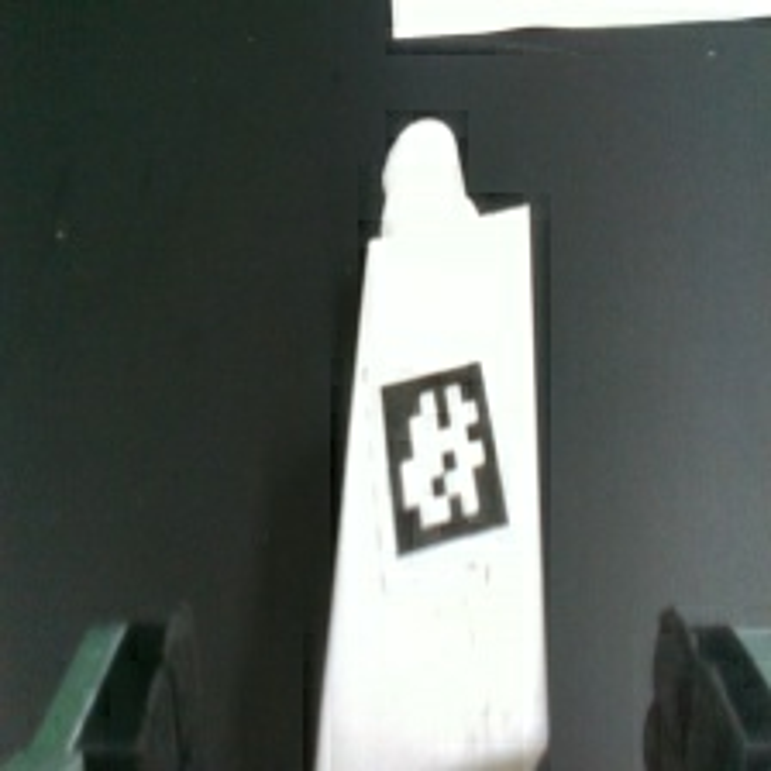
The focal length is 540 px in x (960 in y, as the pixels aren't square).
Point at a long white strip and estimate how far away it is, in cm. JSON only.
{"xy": [438, 655], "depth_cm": 9.2}
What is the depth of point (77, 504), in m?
0.14
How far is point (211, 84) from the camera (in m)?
0.19
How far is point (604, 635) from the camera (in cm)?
12.5
